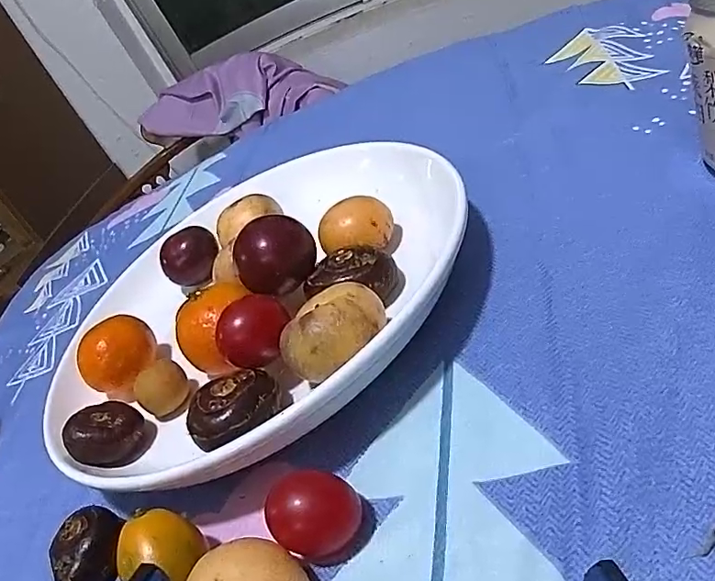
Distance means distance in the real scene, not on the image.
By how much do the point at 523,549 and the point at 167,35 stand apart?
160.2 centimetres

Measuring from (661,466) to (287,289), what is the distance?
0.178m

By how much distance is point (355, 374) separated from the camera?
0.191 meters

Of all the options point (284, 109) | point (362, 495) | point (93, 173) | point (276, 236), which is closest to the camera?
point (362, 495)

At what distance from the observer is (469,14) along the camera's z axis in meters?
1.218

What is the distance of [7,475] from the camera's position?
33.4cm

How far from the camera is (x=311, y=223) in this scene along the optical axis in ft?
1.177

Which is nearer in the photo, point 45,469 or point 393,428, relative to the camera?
point 393,428

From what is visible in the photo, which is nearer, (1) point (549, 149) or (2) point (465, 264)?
(2) point (465, 264)

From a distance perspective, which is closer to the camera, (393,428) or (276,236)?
(393,428)

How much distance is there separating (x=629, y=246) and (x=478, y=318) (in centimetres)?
7.8

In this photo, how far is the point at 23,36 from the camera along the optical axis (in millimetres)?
1232

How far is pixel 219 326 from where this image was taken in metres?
0.233

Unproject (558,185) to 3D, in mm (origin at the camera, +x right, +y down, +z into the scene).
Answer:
(107, -61, 292)

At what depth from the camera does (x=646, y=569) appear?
0.128 meters

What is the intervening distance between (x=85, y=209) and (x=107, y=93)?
337 millimetres

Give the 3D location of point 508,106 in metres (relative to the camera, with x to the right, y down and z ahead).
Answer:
(0.107, -0.139, 0.394)

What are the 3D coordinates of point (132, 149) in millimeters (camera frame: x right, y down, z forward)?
(-623, -421, 1477)

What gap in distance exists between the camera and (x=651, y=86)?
13.41 inches

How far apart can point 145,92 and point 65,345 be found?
1.143 m

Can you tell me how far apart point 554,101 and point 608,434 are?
282 mm

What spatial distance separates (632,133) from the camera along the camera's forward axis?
30.5 centimetres

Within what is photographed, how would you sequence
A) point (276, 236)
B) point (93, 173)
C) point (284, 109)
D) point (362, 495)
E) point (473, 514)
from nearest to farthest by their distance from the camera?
1. point (473, 514)
2. point (362, 495)
3. point (276, 236)
4. point (284, 109)
5. point (93, 173)
